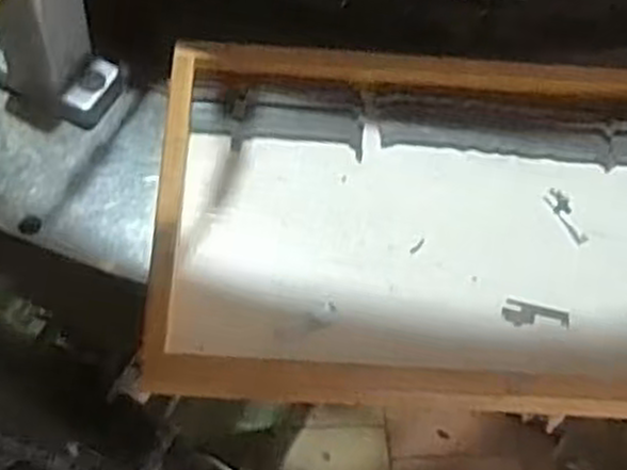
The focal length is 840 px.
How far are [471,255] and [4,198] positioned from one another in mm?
259

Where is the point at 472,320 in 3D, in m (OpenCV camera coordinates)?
(0.081, 0.043, 0.443)

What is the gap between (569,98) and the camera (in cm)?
50.6

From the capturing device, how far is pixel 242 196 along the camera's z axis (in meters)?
0.47

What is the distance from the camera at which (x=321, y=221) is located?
18.36 inches

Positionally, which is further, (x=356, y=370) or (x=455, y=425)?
(x=455, y=425)

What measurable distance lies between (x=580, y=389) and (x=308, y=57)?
0.24 meters

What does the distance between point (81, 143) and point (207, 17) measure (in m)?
0.13

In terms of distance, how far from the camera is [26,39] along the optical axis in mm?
436

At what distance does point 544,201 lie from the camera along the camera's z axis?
19.13 inches

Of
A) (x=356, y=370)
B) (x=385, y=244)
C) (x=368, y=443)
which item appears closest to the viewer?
(x=356, y=370)

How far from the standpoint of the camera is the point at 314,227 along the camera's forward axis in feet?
1.52

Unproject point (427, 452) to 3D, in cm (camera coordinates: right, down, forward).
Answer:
(21.4, 41.3, 167.5)

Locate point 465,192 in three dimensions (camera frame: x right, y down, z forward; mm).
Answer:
(86, -25, 483)

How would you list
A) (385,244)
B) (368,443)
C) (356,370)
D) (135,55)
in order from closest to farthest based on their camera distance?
(356,370), (385,244), (135,55), (368,443)

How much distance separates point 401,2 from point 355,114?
101 millimetres

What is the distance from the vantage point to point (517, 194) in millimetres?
487

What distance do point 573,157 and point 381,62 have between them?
0.409 feet

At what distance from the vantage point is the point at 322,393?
413mm

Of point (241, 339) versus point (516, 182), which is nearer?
point (241, 339)

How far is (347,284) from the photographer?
17.73 inches

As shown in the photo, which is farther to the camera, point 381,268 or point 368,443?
point 368,443

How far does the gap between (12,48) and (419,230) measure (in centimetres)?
24.9
